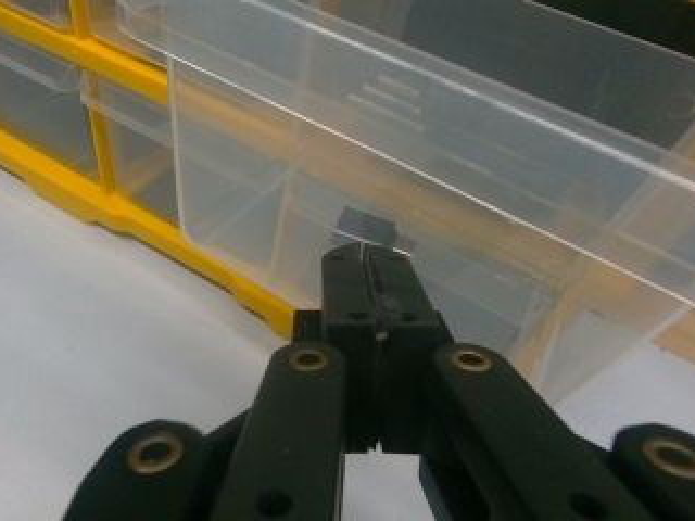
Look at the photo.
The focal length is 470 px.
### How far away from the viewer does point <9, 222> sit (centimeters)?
around 27.7 cm

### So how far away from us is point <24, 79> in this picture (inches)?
around 9.9 in

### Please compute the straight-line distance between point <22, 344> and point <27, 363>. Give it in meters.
around 0.012 m

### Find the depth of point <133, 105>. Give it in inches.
around 8.6 in

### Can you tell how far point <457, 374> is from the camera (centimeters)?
around 7.1 cm

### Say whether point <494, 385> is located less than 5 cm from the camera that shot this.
no

